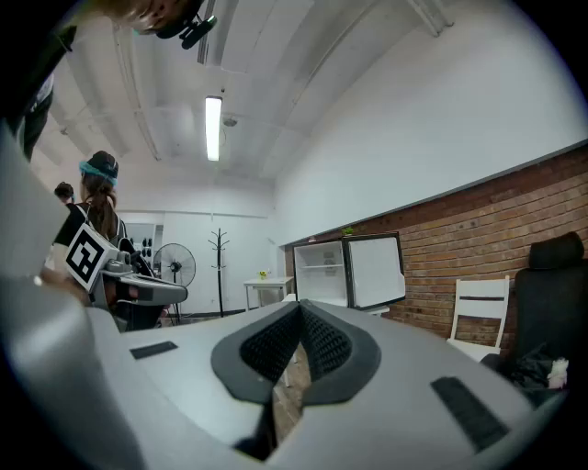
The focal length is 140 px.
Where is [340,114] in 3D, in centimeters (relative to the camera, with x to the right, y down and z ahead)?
(54.0, -149.0, 137.5)

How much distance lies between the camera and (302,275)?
107.3 cm

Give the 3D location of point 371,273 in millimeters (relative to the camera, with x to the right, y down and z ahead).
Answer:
(451, 239, 766)

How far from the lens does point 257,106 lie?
58.30 inches

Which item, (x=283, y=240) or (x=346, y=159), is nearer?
(x=346, y=159)

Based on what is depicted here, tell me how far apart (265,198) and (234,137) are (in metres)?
1.591

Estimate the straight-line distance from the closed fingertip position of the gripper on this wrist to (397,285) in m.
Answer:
0.938

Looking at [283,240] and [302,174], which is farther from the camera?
[283,240]

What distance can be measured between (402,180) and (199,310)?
12.218ft

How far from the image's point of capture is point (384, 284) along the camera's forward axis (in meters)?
0.751

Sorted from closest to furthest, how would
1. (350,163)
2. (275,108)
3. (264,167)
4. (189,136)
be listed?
(350,163), (275,108), (189,136), (264,167)

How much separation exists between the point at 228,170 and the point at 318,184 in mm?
2397

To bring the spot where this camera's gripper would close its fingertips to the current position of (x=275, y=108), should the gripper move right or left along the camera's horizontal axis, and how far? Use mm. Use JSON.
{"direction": "left", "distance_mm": 298}

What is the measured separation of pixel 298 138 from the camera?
214.5 cm

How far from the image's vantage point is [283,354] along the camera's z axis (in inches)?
2.83

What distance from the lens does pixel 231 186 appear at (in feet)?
9.888

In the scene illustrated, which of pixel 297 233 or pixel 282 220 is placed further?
pixel 282 220

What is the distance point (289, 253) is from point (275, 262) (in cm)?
43.6

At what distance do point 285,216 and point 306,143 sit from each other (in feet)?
4.677

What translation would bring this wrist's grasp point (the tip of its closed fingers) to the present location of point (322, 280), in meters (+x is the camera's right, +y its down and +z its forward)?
(0.215, 0.336, 1.004)

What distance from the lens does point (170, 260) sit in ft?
6.225

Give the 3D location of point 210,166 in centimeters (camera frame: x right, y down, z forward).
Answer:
(-205.0, -160.0, 281.4)

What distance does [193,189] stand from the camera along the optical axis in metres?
2.608

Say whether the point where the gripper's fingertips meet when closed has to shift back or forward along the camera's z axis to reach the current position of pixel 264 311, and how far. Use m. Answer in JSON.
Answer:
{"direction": "back", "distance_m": 0.024}

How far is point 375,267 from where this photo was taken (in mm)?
772

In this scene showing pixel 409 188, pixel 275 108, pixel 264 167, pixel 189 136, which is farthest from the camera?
pixel 264 167

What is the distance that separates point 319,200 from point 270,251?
1.877 metres
